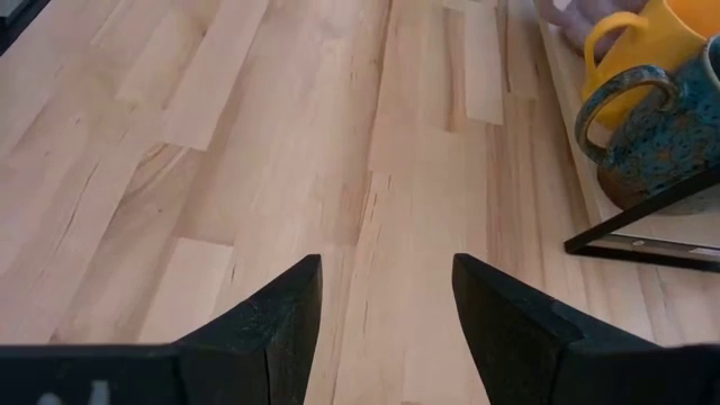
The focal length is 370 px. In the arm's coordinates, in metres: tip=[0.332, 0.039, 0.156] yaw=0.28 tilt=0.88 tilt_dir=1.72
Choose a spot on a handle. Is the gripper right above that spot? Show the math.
Handle: at (644, 74)
Going straight down, the gripper lands at: (332, 348)
Gap right in the picture ≈ 0.168 m
Gap up in the picture ≈ 0.141 m
Picture right, in the arm's axes = (cos(yaw), sin(yaw)) = (cos(0.28), sin(0.28)) = (0.961, 0.276)
Picture up, in the arm's axes = (-sin(yaw), cos(yaw)) = (-0.276, 0.961)
Move = gap right × picture right + gap up × picture up = 0.168 × (0.961, 0.276) + 0.141 × (-0.276, 0.961) = (0.123, 0.182) m
New position = tip + move = (0.332, 0.039) + (0.123, 0.182) = (0.455, 0.221) m
Length of the move = √(0.123² + 0.182²) = 0.220 m
Lined up (within 0.02 m)? 0.220 ≥ 0.02, so no
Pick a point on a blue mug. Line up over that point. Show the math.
Blue mug: at (664, 146)
Going straight down, the gripper lands at: (332, 348)
Gap right in the picture ≈ 0.199 m
Gap up in the picture ≈ 0.112 m
Picture right, in the arm's axes = (cos(yaw), sin(yaw)) = (cos(0.28), sin(0.28)) = (0.961, 0.276)
Picture up, in the arm's axes = (-sin(yaw), cos(yaw)) = (-0.276, 0.961)
Move = gap right × picture right + gap up × picture up = 0.199 × (0.961, 0.276) + 0.112 × (-0.276, 0.961) = (0.160, 0.163) m
New position = tip + move = (0.332, 0.039) + (0.160, 0.163) = (0.492, 0.202) m
Length of the move = √(0.160² + 0.163²) = 0.228 m
Lined up to begin with (within 0.02 m)? 0.228 ≥ 0.02, so no
